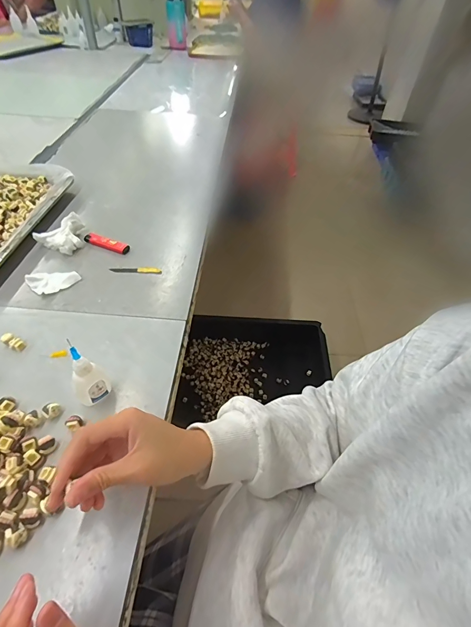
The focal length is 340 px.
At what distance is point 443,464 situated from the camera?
249 mm

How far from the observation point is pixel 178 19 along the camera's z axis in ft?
5.010

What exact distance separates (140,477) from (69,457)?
59mm

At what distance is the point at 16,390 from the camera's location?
15.16 inches

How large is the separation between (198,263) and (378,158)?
8.304 feet

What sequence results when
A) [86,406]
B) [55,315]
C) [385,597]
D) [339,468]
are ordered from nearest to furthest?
[385,597], [339,468], [86,406], [55,315]

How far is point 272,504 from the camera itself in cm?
38.4

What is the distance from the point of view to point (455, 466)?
238 millimetres

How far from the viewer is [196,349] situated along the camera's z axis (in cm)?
118.2

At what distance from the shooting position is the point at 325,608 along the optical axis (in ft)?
0.957

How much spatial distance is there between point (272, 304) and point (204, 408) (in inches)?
53.20

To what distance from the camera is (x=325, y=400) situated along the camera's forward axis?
0.407 metres

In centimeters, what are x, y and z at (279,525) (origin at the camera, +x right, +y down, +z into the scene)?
(5.0, 24.1, 38.3)

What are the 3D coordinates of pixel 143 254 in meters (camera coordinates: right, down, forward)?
(-0.153, -0.099, 0.561)

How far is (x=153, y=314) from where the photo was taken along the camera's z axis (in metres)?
0.472

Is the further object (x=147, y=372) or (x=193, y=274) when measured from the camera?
(x=193, y=274)

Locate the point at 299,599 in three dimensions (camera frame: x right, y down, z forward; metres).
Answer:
(0.065, 0.292, 0.343)

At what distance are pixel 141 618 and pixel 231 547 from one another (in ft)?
0.407

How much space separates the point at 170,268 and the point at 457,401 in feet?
1.392

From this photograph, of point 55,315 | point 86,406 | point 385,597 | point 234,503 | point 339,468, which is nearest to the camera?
point 385,597

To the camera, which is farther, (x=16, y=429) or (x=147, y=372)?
(x=147, y=372)

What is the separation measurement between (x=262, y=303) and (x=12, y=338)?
78.02 inches

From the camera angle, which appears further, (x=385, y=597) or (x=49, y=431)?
(x=49, y=431)
